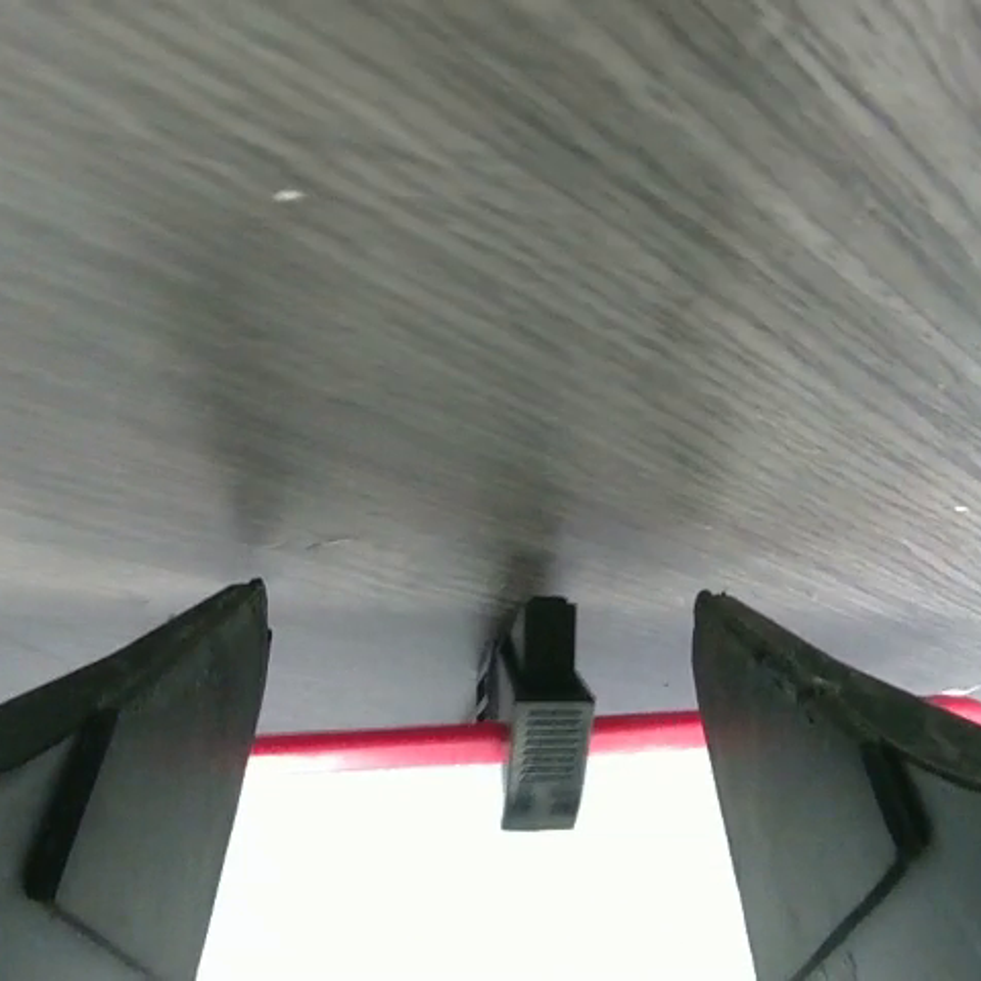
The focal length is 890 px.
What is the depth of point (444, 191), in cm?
7.9
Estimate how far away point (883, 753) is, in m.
0.08
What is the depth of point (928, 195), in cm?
8.1
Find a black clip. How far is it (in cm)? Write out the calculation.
Location: (542, 716)
Opposite edges: (520, 603), (557, 829)
Apparent size = √((557 − 520)² + (829 − 603)²) = 229 px
True size ≈ 4.0 cm
Depth = focal length × true size / apparent size = 890 × 4.0 / 229 = 15.5 cm
